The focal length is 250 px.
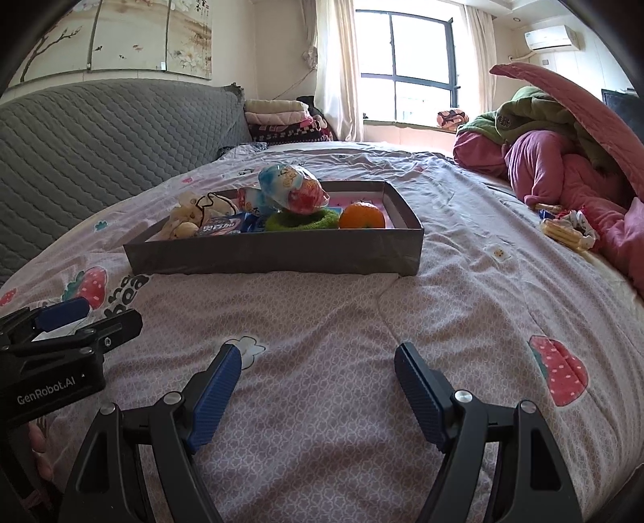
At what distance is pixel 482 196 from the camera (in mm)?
378

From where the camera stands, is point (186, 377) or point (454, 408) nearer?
point (454, 408)

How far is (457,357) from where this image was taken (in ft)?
0.383

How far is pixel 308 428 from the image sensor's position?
95 mm

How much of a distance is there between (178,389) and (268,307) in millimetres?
81

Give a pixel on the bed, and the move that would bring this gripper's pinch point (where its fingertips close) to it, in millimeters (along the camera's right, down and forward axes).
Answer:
(322,322), offset (1, -12, 21)

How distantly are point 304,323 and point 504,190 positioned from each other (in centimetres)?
70.6

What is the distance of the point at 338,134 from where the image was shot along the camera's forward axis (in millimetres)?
2269

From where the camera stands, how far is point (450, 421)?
62 mm

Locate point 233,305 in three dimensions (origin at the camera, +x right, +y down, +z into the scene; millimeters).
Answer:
(-61, 17, 168)

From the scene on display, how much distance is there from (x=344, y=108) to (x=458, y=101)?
185.5 centimetres

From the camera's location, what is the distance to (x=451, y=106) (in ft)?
8.177

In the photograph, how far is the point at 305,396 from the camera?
11.0cm

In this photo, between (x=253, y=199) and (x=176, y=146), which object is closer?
(x=253, y=199)

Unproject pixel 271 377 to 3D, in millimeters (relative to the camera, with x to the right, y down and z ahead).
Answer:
(-25, 50, 120)

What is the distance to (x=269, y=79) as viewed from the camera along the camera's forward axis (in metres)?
2.085

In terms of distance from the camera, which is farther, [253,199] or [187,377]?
[253,199]

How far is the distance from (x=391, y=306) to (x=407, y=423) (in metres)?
0.080
